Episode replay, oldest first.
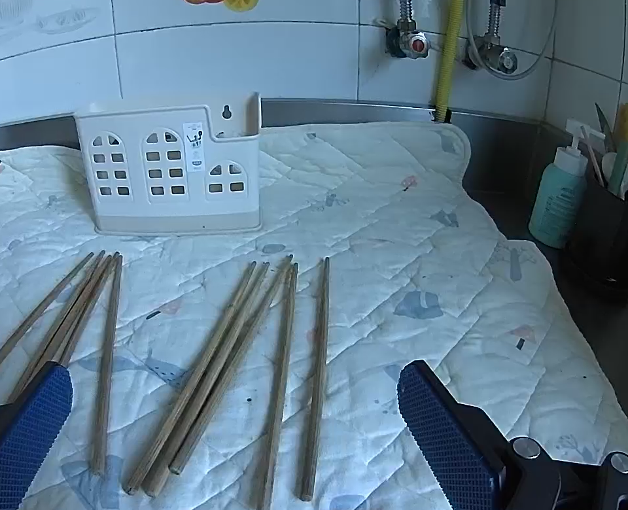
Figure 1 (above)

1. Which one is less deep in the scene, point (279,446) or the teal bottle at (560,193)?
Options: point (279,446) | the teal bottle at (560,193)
point (279,446)
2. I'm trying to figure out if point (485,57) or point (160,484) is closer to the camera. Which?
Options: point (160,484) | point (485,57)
point (160,484)
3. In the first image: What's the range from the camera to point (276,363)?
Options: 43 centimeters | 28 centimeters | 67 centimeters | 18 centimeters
28 centimeters
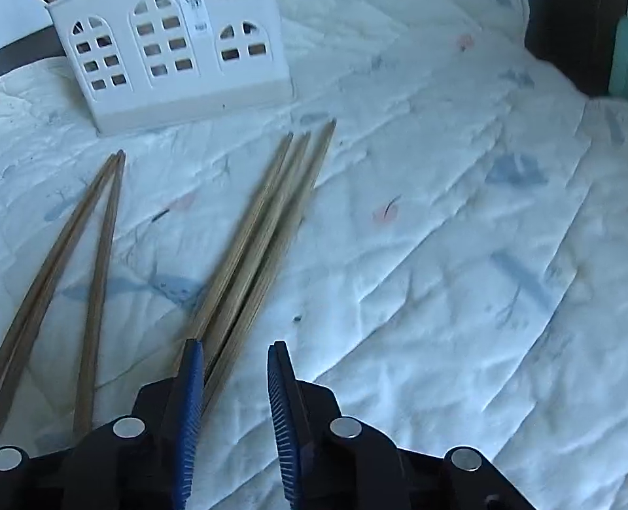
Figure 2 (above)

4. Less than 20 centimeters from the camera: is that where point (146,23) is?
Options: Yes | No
No
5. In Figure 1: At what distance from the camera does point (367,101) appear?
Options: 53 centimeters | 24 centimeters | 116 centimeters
53 centimeters
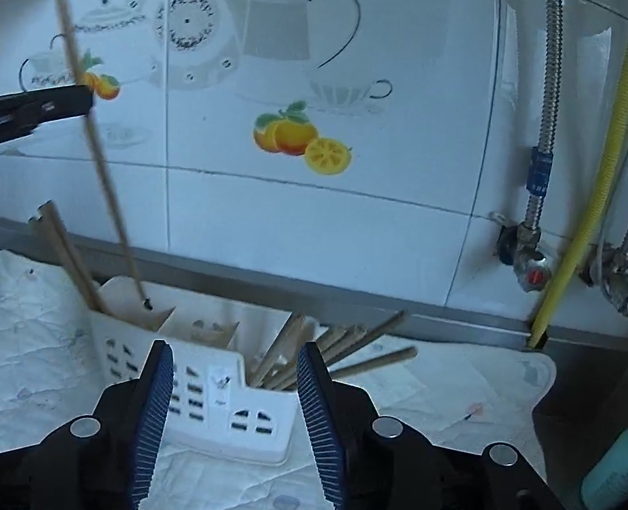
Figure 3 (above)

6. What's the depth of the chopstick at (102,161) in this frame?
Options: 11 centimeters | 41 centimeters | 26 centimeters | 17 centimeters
41 centimeters
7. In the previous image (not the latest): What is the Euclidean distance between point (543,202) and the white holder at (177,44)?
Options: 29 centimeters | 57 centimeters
29 centimeters
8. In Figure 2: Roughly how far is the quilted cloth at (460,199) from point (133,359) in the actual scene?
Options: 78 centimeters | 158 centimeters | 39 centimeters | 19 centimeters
19 centimeters
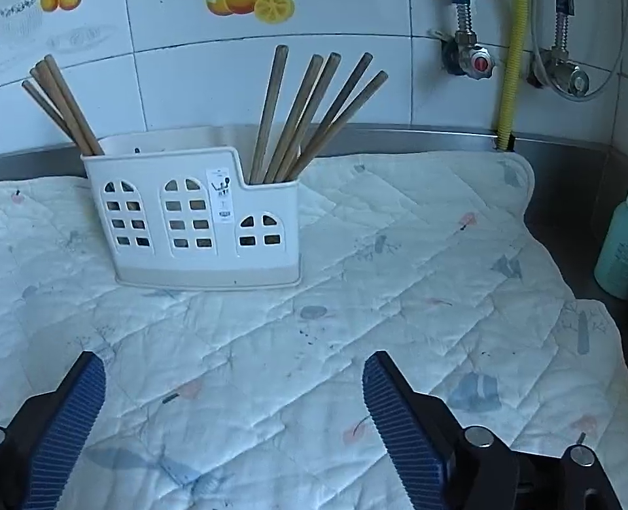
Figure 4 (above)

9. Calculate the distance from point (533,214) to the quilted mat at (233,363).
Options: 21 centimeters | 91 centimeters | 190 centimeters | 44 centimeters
44 centimeters
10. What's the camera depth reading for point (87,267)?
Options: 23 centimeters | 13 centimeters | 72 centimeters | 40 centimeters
40 centimeters
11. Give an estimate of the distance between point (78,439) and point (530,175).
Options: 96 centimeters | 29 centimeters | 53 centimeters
53 centimeters
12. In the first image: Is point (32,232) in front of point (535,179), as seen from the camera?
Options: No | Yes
Yes
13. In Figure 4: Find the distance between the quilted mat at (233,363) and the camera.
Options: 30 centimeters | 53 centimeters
30 centimeters
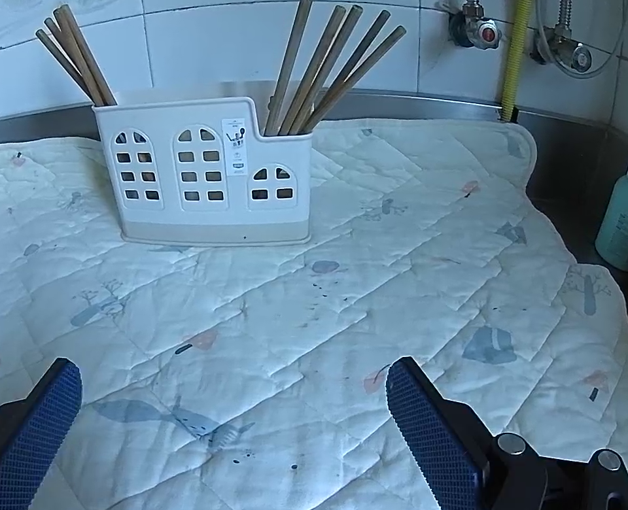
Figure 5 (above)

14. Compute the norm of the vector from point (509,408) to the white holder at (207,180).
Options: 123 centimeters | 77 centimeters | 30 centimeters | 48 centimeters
30 centimeters
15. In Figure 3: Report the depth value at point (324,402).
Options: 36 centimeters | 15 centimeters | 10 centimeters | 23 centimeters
10 centimeters
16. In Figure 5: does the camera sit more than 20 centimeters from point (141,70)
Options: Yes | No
Yes
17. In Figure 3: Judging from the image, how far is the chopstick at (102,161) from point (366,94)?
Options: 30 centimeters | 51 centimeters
30 centimeters
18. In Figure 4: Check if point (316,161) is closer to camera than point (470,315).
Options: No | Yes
No
